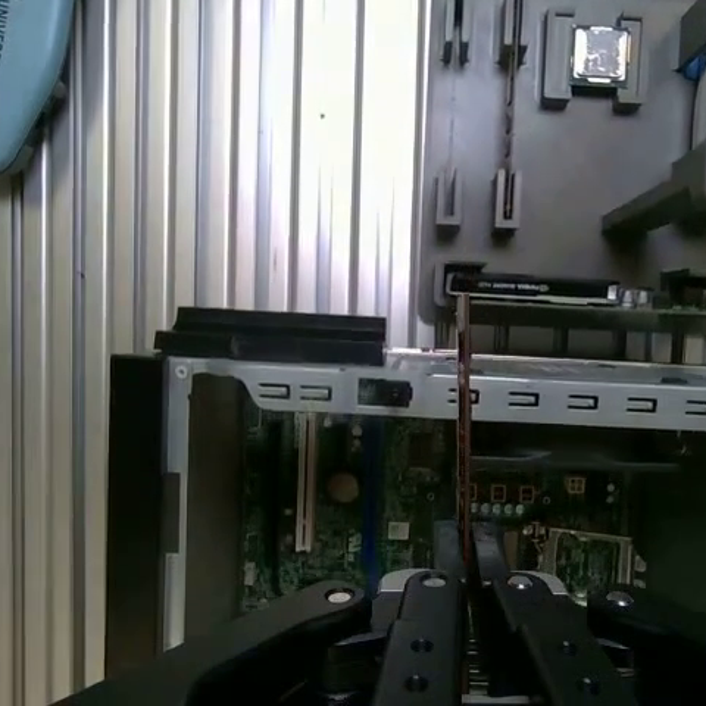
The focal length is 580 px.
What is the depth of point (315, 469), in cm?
36.5
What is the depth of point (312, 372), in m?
0.211
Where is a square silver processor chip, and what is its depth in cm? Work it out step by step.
Position in the image: (600, 47)
Endpoints: (572, 56), (628, 56)
Span in the image = 628 − 572 = 56 px
Actual span ≈ 3.5 cm
Distance from the camera = focal length × actual span ÷ span in the image = 580 × 3.5 ÷ 56 = 36.2 cm
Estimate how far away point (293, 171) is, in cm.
37.4
